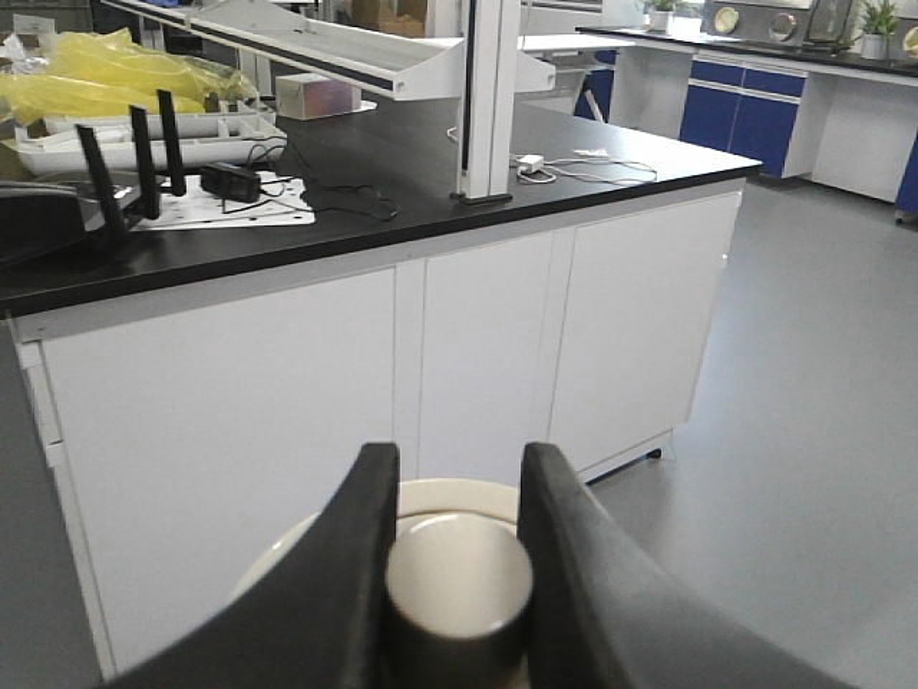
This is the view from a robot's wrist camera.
Query: depth of the knob
Result: 93 mm
Query: depth of the small black box
Result: 1132 mm
Query: depth of the white-fronted counter
Result: 1231 mm
Query: How long is the small black box from one end to the other?
Result: 101 mm
